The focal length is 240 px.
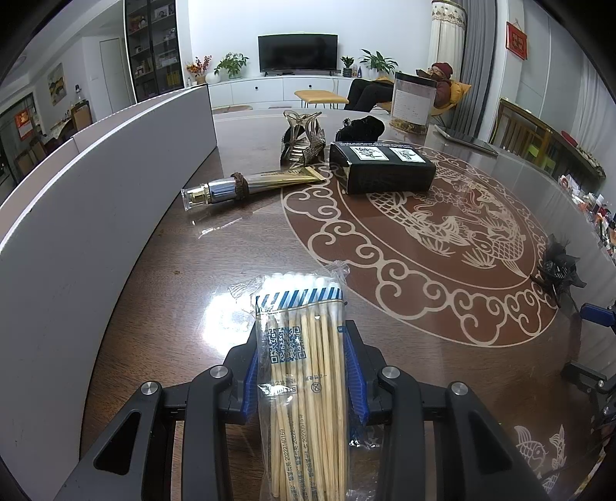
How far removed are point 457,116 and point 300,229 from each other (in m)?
2.807

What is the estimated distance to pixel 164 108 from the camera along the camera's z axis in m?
0.162

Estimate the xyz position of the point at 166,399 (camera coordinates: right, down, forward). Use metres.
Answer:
(-0.047, 0.046, 0.063)

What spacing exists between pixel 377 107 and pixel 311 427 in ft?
6.970

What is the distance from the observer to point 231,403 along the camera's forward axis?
6.5cm

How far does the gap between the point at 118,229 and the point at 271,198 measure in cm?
13.7

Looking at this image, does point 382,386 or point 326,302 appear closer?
point 382,386

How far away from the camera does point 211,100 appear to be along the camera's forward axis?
220.5 cm

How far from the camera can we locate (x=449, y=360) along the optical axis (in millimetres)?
116

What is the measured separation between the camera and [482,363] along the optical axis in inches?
4.38

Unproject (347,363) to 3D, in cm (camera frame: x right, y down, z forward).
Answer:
(1.9, 4.1, 9.4)

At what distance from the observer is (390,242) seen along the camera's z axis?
0.177 metres

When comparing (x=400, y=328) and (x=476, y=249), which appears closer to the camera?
(x=400, y=328)

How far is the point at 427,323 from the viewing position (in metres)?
0.133

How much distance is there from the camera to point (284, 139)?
0.806ft

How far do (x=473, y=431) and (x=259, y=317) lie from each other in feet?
0.316

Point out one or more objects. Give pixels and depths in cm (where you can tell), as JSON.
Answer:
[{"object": "white box wall", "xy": [96, 200]}, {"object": "gold cosmetic tube", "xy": [246, 187], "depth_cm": 19.5}, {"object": "black box", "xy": [381, 170], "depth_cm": 20.1}, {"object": "silver hair clip", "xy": [302, 143], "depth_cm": 25.2}]

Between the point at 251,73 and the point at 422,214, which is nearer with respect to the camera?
the point at 422,214
